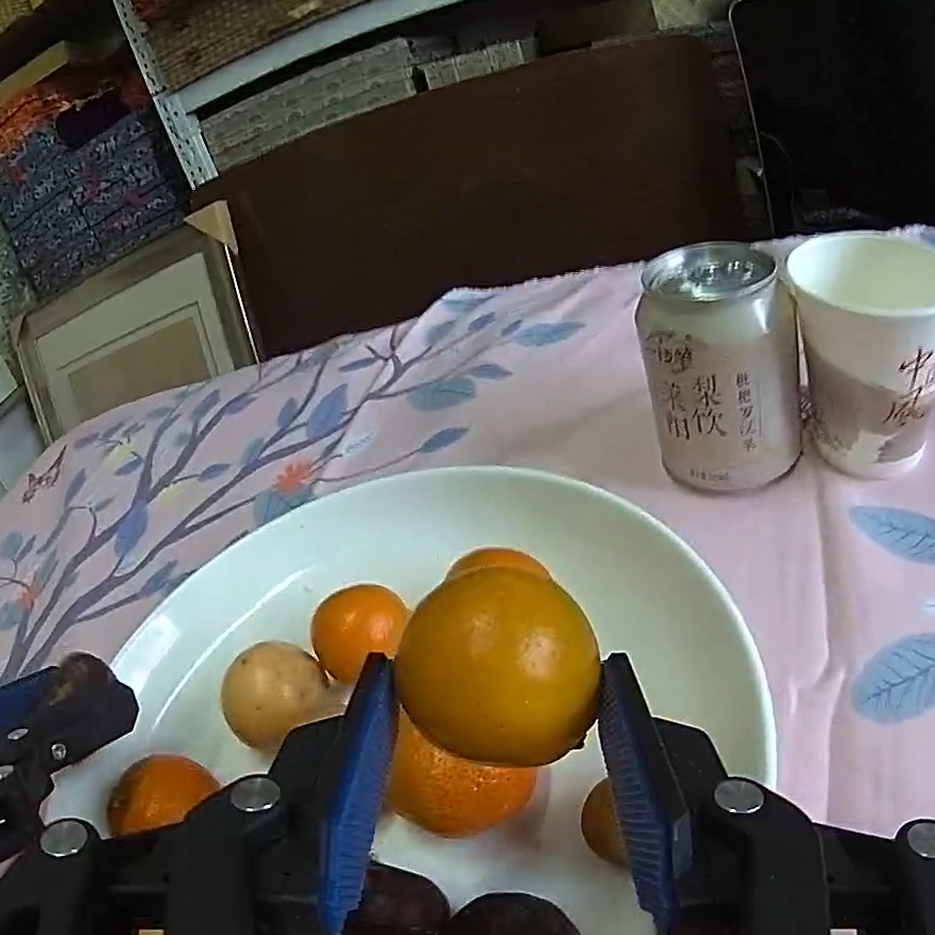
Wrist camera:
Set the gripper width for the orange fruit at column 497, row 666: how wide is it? 3.6 cm
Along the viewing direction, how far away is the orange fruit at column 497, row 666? 10.4 cm
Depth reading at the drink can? 21.8 cm
